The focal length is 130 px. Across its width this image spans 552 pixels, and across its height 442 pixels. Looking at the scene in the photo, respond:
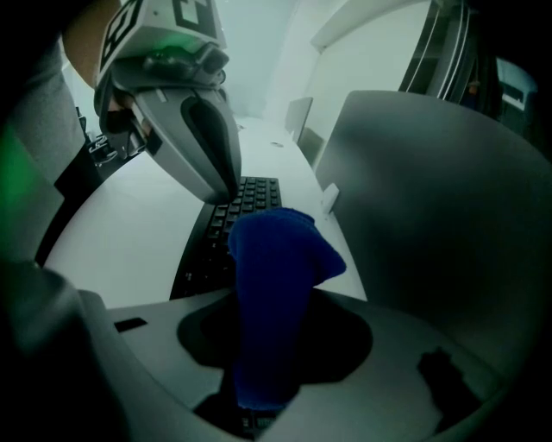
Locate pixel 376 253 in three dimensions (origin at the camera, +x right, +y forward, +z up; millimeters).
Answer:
(134, 149, -44)

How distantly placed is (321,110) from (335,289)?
3.383 ft

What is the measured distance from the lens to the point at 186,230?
0.580 ft

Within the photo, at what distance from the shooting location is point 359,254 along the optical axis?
181mm

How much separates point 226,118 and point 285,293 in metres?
0.15

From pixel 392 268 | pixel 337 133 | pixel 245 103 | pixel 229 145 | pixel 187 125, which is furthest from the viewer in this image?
pixel 245 103

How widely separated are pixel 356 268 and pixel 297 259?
0.573 ft

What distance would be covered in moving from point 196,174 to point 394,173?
0.688ft

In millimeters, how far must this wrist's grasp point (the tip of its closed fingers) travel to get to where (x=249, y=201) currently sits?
132

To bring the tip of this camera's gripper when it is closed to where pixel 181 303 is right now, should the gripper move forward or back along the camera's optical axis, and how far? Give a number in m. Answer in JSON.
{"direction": "back", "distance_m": 0.053}

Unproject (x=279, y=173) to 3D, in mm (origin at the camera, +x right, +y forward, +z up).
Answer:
(6, 356, 134)

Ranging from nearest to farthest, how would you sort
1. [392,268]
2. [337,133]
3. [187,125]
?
[187,125] < [392,268] < [337,133]

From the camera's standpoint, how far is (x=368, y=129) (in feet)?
0.53

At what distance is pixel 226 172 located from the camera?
10.0 centimetres

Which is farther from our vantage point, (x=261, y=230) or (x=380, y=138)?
(x=380, y=138)

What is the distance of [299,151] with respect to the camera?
562 millimetres

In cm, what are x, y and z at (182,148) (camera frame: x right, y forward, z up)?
(-6.0, 6.4, 4.6)

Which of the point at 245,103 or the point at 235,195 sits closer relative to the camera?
the point at 235,195

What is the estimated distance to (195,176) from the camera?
3.00 inches

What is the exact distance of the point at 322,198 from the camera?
0.28 metres

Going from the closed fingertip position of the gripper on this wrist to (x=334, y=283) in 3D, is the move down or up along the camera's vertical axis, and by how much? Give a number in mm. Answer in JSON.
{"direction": "down", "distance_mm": 37}

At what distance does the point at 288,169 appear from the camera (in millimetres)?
389

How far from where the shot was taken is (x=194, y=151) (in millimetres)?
72

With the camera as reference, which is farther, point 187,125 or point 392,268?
point 392,268

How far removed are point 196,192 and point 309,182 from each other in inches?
12.63

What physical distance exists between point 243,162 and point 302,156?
27.6 centimetres

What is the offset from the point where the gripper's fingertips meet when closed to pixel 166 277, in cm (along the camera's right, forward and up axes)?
(-13.1, 1.9, -1.7)
